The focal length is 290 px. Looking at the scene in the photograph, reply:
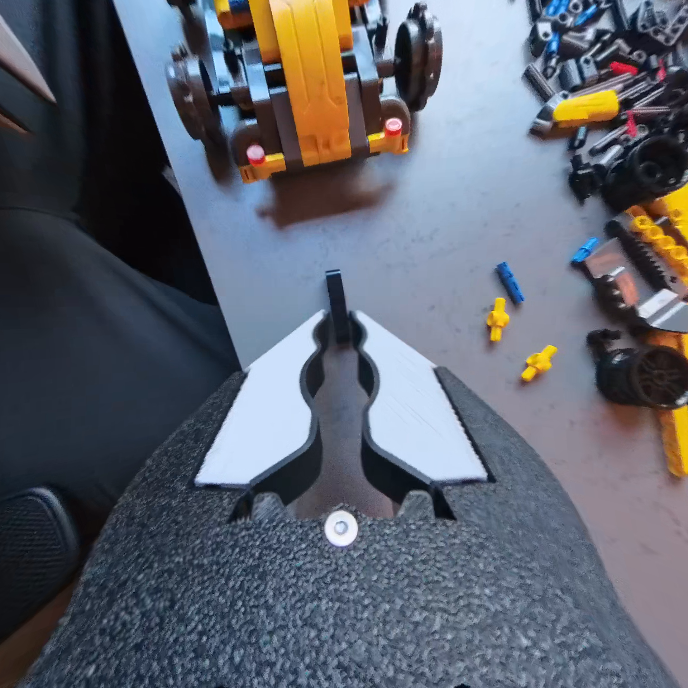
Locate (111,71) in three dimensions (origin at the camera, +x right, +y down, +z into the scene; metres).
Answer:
(-0.209, -0.245, 0.259)

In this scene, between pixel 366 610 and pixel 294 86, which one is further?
pixel 294 86

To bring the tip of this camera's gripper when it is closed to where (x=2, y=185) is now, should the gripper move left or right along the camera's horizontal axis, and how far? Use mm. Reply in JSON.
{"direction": "left", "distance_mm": 272}

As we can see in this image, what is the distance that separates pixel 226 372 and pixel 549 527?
210mm

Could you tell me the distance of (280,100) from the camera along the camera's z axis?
0.416 feet

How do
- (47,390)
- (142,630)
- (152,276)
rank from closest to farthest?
(142,630)
(47,390)
(152,276)

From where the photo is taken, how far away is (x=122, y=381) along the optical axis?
0.21 metres

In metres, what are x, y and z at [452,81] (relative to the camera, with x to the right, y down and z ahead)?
(0.064, -0.156, 0.171)

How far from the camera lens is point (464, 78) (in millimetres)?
172

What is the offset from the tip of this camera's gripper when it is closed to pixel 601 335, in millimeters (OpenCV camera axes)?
(137, 10, 0)

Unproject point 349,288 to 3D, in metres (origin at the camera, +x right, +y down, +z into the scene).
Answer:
(0.003, -0.031, 0.158)

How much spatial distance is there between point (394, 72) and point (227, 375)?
0.21 meters

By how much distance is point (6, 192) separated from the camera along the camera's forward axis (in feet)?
0.76

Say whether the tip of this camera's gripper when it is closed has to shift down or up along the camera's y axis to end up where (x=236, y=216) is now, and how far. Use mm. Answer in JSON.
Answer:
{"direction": "up", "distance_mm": 57}

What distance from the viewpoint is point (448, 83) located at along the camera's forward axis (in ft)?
0.56

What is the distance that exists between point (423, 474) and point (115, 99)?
405 millimetres

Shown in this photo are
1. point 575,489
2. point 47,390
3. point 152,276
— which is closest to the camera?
point 575,489

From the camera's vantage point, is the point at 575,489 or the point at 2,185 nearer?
the point at 575,489

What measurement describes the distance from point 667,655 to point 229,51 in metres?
0.34

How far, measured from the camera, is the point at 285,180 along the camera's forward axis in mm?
163

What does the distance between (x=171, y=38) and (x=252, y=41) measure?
0.08 metres

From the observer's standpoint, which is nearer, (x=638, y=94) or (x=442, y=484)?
(x=442, y=484)

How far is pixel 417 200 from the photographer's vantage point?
16.4 cm

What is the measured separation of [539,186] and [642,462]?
15.9 cm

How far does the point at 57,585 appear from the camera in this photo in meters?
0.18

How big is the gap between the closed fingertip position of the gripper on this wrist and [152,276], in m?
0.31

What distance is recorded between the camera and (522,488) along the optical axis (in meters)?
0.06
